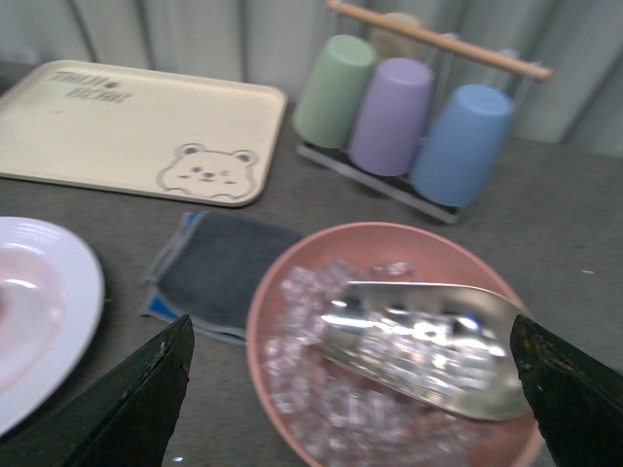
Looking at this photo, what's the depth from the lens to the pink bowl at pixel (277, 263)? 28.4cm
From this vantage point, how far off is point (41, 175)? 44.9cm
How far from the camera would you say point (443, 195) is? 40.5cm
